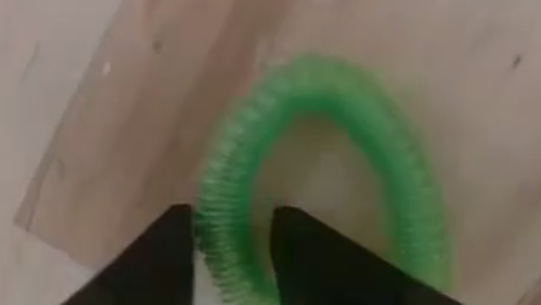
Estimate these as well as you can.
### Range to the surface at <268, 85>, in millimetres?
Close to 100 millimetres.

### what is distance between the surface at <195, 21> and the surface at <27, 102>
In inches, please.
Approximately 1.4 inches.

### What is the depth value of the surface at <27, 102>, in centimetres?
The surface at <27, 102> sits about 10.3 centimetres away.

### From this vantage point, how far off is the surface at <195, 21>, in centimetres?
The depth is 9.9 centimetres.

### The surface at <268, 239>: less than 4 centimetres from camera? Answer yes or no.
no

